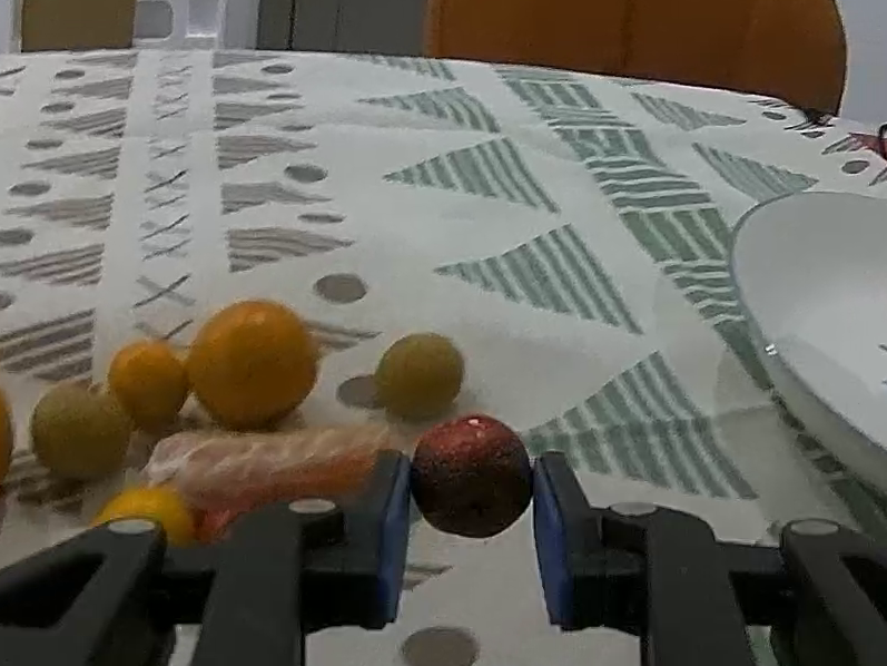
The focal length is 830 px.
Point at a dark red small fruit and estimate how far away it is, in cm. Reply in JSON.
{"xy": [469, 468], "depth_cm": 13.1}
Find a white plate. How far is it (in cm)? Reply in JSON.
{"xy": [827, 272], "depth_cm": 32.8}
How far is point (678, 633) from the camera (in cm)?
7.3
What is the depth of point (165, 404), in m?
0.220
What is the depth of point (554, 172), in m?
0.402
